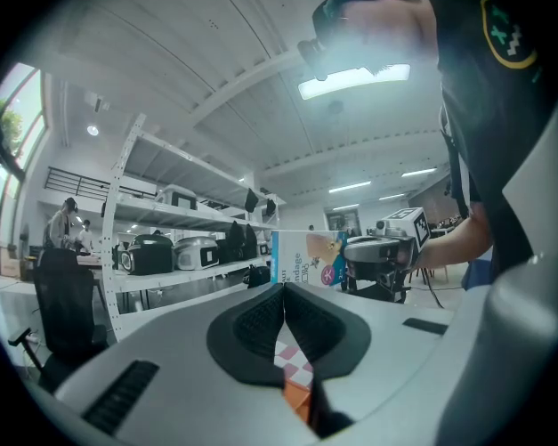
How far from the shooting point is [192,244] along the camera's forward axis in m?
0.923

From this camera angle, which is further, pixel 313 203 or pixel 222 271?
pixel 313 203

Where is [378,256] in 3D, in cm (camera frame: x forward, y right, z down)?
(17.8, 15.4, 5.3)

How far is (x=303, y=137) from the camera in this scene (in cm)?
212.3

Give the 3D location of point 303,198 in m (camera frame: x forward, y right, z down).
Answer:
(4.982, 0.945, -0.945)

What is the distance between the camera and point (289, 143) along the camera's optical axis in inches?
89.74

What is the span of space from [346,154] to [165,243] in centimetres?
316.3

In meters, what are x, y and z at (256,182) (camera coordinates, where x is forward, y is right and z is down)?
(2.672, -0.458, -0.826)

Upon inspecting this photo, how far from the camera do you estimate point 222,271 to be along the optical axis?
993mm

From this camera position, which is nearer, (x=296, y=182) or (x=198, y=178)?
(x=198, y=178)

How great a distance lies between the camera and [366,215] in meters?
5.656

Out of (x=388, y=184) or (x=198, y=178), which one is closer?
(x=198, y=178)

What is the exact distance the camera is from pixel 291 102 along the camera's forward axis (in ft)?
4.675

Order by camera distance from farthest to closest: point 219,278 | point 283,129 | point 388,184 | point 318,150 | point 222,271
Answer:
point 388,184
point 219,278
point 318,150
point 283,129
point 222,271

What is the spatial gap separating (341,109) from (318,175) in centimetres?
242.6

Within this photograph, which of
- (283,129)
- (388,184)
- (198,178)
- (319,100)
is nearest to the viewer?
(198,178)

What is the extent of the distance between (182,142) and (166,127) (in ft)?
1.757

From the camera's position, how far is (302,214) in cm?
556.2

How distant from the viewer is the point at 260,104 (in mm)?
1413

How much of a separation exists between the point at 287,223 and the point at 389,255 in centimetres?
547.3

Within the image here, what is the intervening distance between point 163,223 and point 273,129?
2.009 metres

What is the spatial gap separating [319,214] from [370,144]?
349.6cm

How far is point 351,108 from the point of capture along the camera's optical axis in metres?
1.472
